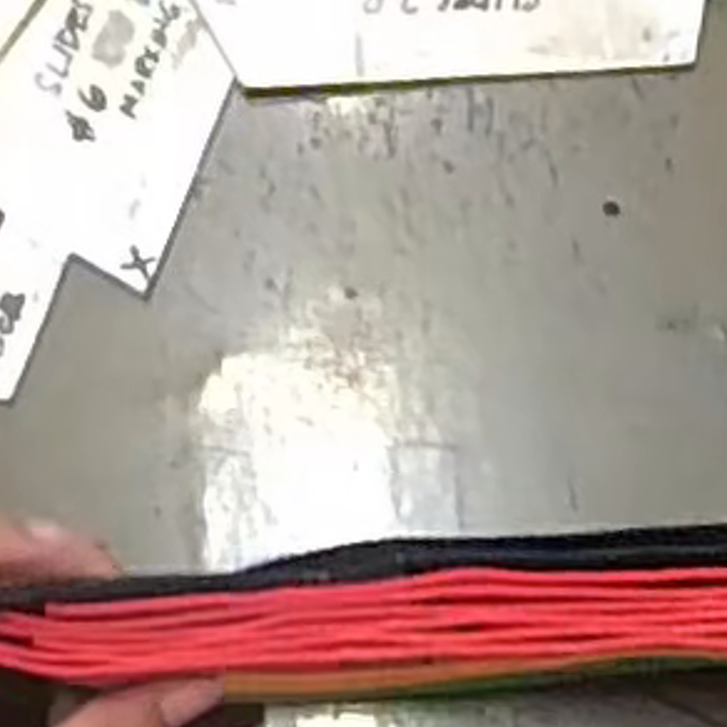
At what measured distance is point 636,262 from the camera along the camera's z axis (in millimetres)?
449

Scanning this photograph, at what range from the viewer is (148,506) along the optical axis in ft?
1.448

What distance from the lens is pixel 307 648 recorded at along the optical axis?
34.8 centimetres

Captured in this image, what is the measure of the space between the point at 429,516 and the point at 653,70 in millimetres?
164

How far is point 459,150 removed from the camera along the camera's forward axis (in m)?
0.465

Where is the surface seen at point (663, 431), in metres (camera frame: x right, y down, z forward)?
(0.091, 0.020, 0.431)

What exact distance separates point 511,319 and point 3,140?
16.7 centimetres

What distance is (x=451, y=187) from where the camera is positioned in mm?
462

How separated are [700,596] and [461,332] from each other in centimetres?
13.6

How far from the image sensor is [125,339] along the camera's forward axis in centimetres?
45.1

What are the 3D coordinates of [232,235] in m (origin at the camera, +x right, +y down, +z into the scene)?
(-0.040, -0.039, 0.459)

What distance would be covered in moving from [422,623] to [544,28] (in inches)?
8.57

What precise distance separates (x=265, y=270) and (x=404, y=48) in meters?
0.085

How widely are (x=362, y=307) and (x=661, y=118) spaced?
11.4 cm

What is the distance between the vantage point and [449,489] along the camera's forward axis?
0.431m

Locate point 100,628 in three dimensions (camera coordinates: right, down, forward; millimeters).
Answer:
(-61, 63, 345)

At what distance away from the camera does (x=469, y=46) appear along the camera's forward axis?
0.474m

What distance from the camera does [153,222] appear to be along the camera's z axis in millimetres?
461
